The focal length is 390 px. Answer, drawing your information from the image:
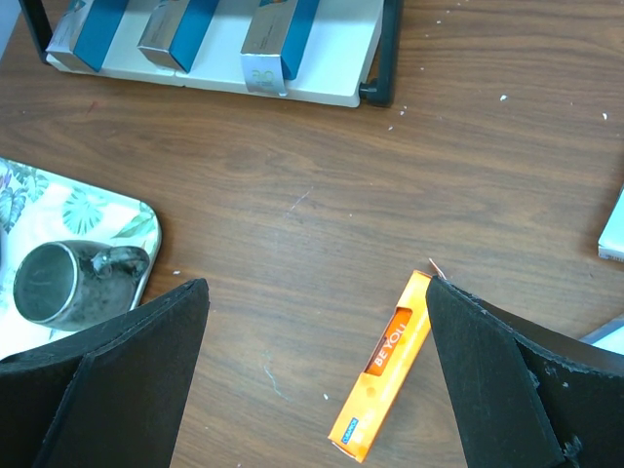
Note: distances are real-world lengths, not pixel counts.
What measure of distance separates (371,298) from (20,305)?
338mm

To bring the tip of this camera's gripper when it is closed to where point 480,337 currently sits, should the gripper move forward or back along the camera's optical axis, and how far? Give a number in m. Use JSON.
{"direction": "back", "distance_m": 0.050}

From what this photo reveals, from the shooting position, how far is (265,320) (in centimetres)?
38.9

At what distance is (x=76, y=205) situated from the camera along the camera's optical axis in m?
0.489

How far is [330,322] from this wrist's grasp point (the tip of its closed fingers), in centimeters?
22.8

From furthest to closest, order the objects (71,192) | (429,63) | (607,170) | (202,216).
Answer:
1. (71,192)
2. (202,216)
3. (429,63)
4. (607,170)

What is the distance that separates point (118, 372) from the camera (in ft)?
0.278

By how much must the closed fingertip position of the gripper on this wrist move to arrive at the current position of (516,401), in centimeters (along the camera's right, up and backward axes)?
(4.3, -1.7, 6.8)

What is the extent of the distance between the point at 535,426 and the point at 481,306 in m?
0.040

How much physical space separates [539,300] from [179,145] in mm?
418

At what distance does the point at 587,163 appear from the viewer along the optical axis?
0.329 m

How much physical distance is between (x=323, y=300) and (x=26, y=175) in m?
0.464

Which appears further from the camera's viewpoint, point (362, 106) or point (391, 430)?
point (362, 106)

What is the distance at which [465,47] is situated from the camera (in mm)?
382

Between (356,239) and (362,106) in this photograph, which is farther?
(362,106)

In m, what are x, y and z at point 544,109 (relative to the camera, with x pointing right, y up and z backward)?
(0.207, 0.120, -0.349)

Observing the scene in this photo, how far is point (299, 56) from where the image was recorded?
1.304 feet

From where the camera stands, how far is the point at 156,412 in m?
0.104

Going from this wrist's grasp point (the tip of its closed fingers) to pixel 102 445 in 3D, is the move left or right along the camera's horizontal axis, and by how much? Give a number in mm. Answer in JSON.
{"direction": "left", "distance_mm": 44}

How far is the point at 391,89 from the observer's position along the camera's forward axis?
0.374 metres

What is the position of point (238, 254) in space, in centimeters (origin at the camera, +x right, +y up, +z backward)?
(-8.7, -1.6, -41.3)

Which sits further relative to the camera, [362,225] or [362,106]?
[362,106]

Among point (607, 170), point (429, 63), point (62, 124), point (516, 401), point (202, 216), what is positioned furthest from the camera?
point (62, 124)

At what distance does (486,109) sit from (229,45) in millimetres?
290

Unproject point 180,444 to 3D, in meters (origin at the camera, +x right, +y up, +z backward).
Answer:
(-0.143, -0.210, -0.390)

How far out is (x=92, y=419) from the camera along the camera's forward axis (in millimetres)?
75
